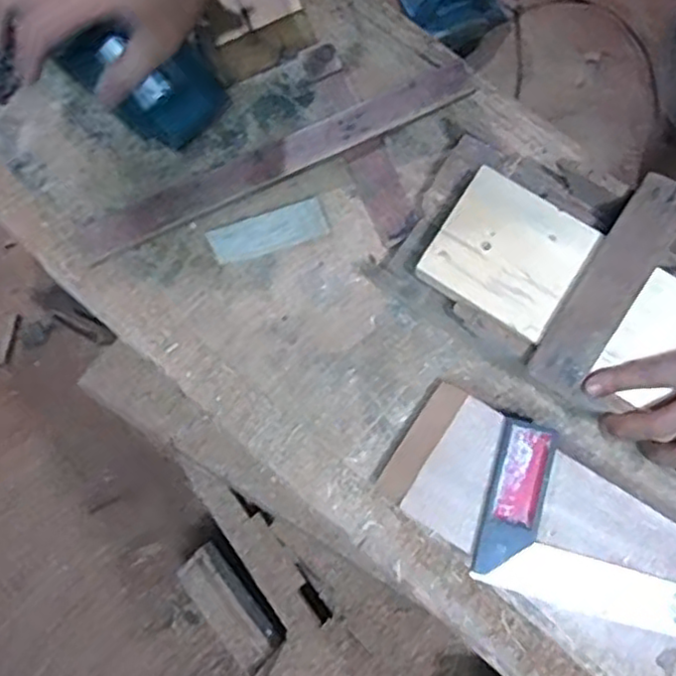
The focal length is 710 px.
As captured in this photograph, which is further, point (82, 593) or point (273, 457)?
point (82, 593)

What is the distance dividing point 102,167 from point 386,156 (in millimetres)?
273

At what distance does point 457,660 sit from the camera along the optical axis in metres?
0.91

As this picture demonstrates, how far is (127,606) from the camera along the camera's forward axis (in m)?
1.47

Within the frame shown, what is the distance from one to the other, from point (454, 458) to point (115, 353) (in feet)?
1.74

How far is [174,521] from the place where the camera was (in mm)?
1493

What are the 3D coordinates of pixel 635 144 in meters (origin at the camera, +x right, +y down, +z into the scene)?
(0.562, -0.366, 1.262)

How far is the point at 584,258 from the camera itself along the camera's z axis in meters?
0.53

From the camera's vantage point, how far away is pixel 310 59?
68.4cm

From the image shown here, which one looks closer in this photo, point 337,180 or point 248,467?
point 337,180

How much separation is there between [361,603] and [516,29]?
3.666ft

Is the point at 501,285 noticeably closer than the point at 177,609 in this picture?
Yes

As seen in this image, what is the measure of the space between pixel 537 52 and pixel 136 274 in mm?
1044

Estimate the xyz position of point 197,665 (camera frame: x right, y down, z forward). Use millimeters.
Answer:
(-265, 630, 1448)

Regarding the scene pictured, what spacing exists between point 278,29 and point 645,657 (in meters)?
0.64

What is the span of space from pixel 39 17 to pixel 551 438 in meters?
0.46

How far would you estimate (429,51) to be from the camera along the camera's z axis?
69.0 centimetres

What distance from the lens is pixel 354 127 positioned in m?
0.65

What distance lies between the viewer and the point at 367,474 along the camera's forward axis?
2.016 ft

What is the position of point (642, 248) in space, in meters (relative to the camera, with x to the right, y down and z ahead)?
(0.234, -0.069, 0.516)

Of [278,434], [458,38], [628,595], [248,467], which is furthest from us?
[458,38]

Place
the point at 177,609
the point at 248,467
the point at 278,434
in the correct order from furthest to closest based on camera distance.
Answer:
the point at 177,609
the point at 248,467
the point at 278,434

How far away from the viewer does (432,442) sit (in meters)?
0.56
